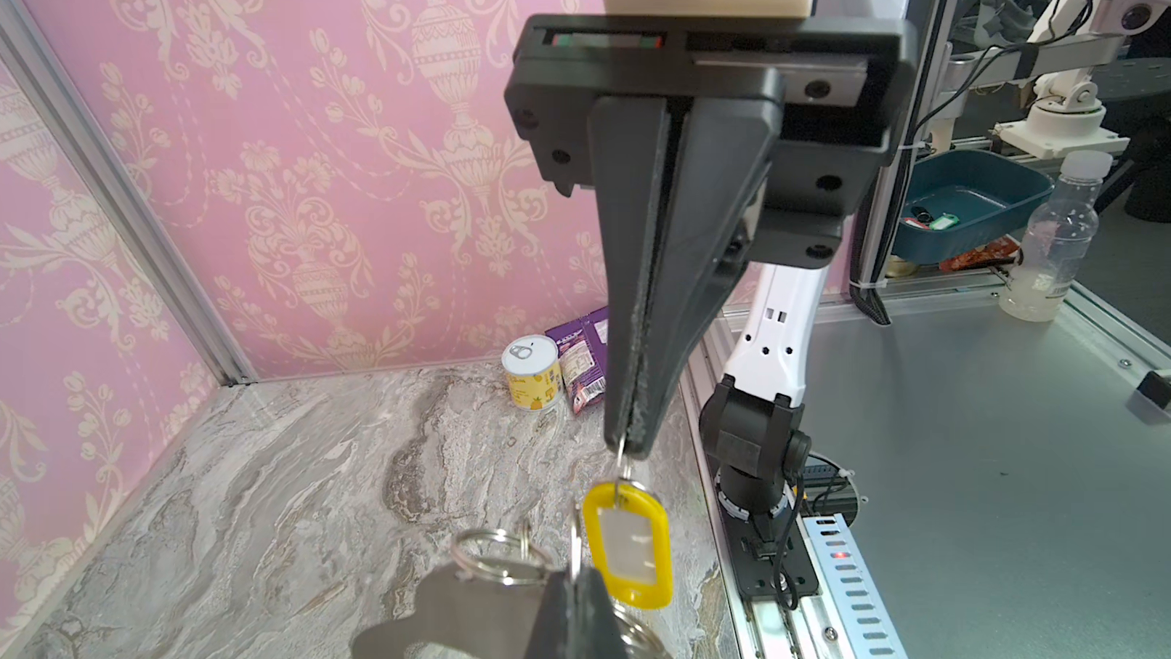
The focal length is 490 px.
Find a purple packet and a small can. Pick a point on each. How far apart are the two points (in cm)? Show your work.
Purple packet: pixel (580, 338), depth ~ 71.1 cm
Small can: pixel (532, 354), depth ~ 65.3 cm
Difference in the image plane ~ 6.6 cm
Depth difference = 71.1 - 65.3 = 5.8 cm
Total distance = sqrt(difference in the image plane**2 + depth difference**2) = sqrt(6.6**2 + 5.8**2) = 8.8 cm
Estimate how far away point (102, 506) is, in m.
0.619
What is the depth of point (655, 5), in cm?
12.5
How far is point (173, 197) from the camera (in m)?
0.676
